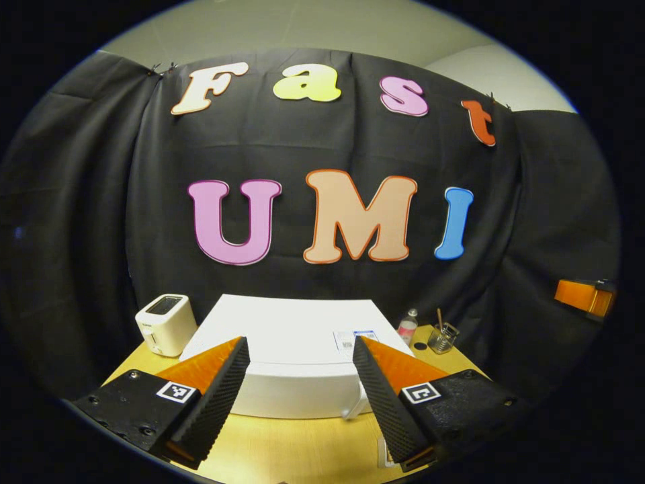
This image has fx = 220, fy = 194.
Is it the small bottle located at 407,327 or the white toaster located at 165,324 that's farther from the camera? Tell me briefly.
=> The small bottle, it's more distant.
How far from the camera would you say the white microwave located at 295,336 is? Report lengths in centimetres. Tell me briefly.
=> About 35.4 cm.
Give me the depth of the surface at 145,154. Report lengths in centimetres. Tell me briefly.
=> About 54.6 cm from the camera.
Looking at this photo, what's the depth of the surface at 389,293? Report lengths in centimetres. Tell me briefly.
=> The camera is 64.8 cm from the surface at 389,293.
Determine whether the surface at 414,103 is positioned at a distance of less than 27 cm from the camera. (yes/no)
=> no
